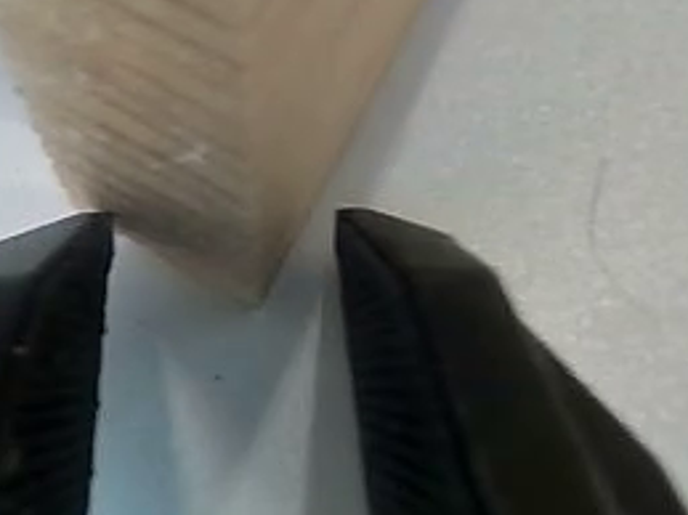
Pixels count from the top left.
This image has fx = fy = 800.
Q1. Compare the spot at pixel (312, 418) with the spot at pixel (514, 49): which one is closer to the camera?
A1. The spot at pixel (312, 418).

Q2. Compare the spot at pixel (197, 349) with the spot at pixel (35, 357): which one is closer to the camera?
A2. The spot at pixel (35, 357).

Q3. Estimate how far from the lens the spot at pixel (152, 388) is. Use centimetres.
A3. Roughly 9.5 centimetres from the viewpoint.

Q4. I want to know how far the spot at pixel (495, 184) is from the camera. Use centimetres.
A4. The camera is 10.8 centimetres from the spot at pixel (495, 184).

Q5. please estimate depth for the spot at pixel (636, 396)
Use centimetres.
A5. 9.6 centimetres, roughly.

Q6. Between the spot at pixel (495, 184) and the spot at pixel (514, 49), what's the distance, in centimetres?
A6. Roughly 2.3 centimetres.

